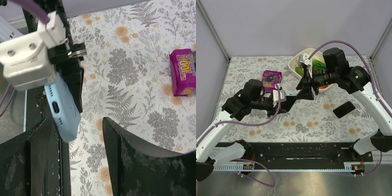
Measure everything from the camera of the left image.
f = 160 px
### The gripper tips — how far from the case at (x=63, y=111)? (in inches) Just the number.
0.6

